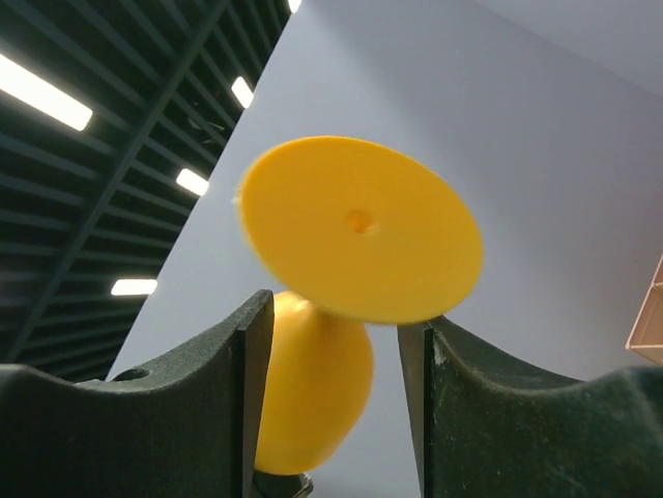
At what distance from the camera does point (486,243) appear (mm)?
675 millimeters.

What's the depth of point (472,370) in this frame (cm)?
8 centimeters.

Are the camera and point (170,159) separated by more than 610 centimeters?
No.

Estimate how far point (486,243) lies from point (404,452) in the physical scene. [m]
0.38 meters.

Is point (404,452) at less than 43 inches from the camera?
Yes.

